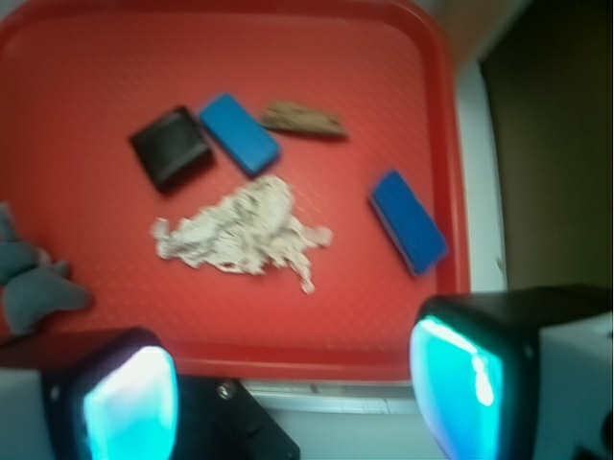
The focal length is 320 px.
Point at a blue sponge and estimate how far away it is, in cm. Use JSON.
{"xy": [410, 220], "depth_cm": 22.7}
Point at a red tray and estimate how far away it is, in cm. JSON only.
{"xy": [58, 57], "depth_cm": 24.5}
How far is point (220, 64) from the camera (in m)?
0.253
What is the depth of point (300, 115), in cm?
24.4
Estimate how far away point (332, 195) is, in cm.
24.3
